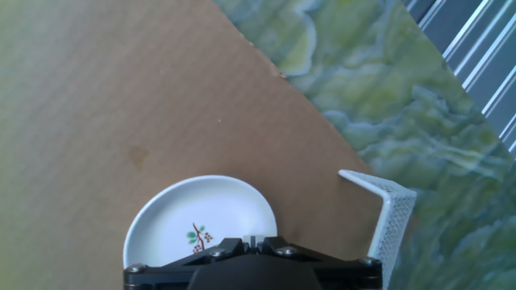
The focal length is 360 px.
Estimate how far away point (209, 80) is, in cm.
23.4
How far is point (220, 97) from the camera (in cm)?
23.9
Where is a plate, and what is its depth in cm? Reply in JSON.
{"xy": [210, 209], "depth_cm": 22.7}
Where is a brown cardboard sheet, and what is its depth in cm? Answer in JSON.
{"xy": [149, 104], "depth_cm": 22.3}
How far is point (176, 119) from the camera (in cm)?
23.2
